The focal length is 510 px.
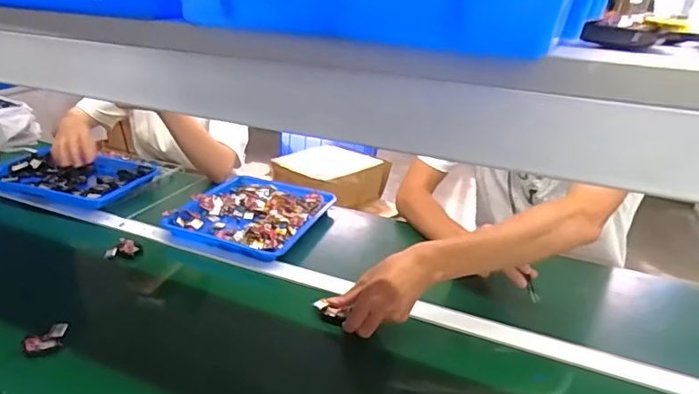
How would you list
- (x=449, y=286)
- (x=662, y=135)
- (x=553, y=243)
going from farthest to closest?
(x=449, y=286), (x=553, y=243), (x=662, y=135)

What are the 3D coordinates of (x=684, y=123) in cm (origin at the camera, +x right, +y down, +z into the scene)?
(13.8, -3.1, 25.3)

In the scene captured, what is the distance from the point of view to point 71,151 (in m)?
0.922

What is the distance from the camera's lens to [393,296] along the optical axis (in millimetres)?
683

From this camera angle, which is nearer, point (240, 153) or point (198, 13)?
point (198, 13)

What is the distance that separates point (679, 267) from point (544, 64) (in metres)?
2.588

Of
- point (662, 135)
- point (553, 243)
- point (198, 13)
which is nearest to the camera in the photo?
point (662, 135)

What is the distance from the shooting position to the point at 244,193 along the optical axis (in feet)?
3.411

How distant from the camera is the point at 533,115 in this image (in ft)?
0.855

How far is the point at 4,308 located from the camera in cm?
171.6

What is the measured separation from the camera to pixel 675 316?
2125 millimetres

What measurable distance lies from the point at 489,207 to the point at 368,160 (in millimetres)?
1507

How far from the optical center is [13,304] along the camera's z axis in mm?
1752

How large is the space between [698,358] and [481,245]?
174.7cm

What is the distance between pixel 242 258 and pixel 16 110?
76.4cm

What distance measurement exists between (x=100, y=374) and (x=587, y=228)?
0.681m

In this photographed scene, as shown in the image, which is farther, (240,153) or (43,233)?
(43,233)

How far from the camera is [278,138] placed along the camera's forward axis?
2.730m

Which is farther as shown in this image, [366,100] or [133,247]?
[133,247]

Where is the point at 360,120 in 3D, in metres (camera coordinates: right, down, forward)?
(0.003, -0.041, 0.284)

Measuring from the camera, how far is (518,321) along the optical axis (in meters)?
0.909

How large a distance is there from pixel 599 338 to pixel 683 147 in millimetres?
2256

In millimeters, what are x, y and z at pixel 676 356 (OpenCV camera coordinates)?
(1142, 581, 2110)
